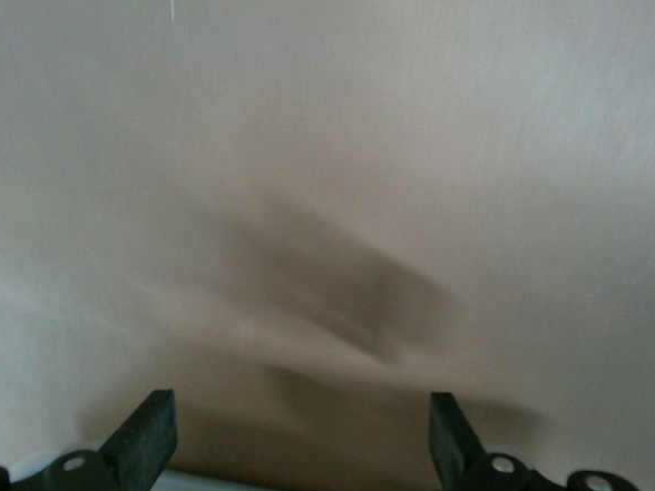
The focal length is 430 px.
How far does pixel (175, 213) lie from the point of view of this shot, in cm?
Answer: about 16 cm
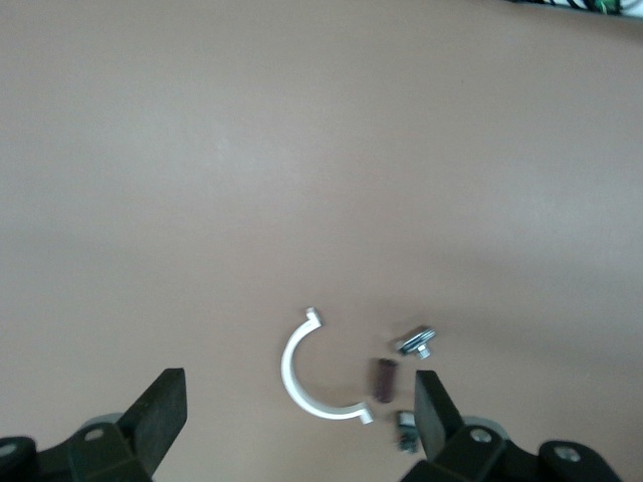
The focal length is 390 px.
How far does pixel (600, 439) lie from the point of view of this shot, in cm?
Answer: about 60 cm
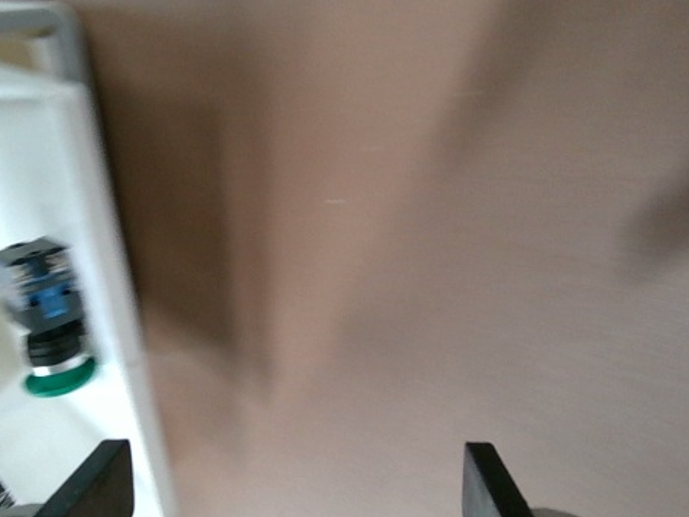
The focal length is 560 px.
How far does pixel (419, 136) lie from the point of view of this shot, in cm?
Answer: about 22 cm
